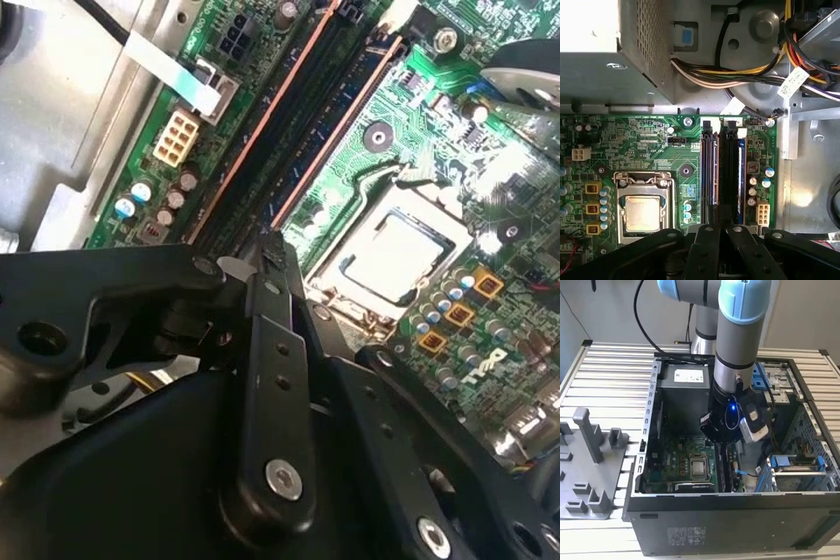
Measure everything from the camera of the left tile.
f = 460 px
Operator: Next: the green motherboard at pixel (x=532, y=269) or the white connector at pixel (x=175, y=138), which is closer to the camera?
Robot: the white connector
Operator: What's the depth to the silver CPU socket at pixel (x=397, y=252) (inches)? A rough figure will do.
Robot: around 8 in
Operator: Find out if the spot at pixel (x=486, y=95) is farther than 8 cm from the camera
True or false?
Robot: true
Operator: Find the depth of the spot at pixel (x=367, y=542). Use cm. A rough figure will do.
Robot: around 7 cm
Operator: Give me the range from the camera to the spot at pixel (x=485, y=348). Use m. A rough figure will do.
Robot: around 0.24 m
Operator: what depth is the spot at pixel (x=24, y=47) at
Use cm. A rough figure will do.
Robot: around 17 cm
